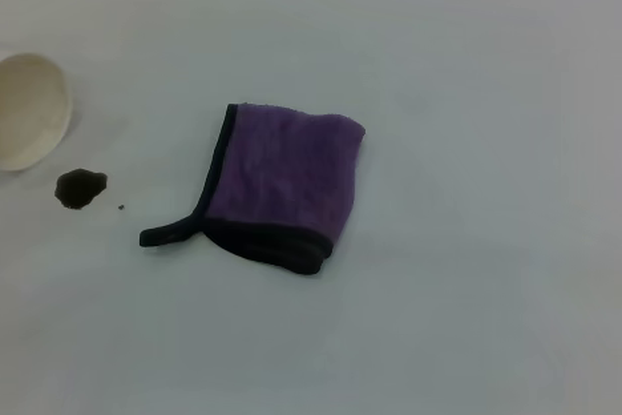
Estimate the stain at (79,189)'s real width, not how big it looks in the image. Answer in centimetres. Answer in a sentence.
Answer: The stain at (79,189) has a width of 3.8 cm.
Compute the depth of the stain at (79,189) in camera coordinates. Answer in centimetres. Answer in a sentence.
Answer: The camera is separated from the stain at (79,189) by 61.2 cm.
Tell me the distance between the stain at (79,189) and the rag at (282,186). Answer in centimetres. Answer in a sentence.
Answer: Measured in 3D, the distance from the stain at (79,189) to the rag at (282,186) is 15.6 cm.
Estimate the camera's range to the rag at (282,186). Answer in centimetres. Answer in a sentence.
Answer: Measured from the camera, the rag at (282,186) is 57.8 cm away.
